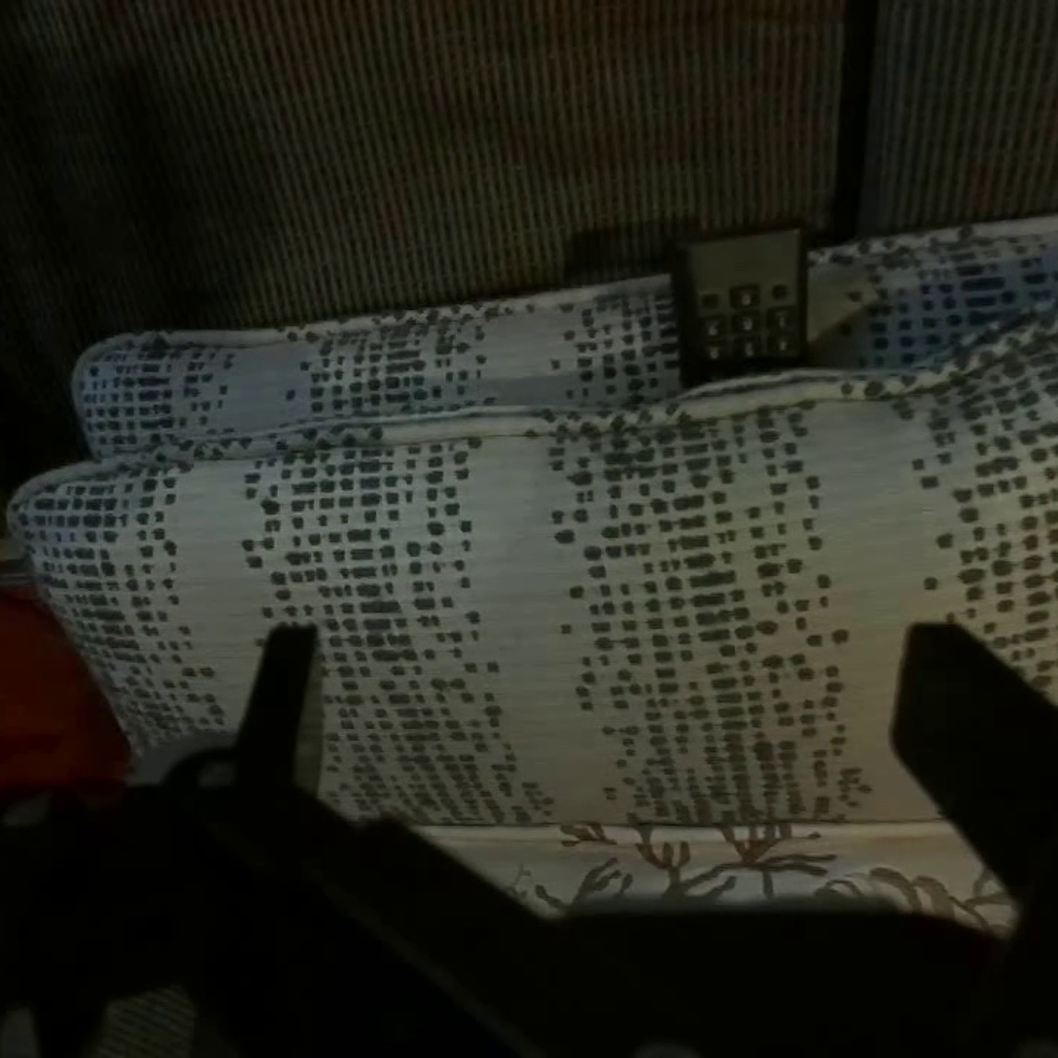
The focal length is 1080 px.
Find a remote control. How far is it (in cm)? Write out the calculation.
Location: (735, 269)
Endpoints: (677, 313), (806, 302)
Apparent size = sqrt((806 - 677)**2 + (313 - 302)**2) = 129 px
True size ~ 4.7 cm
Depth = focal length * true size / apparent size = 1080 * 4.7 / 129 = 39.3 cm
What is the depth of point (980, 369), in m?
0.356
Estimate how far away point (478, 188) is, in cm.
48.1
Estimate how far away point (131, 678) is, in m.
0.451
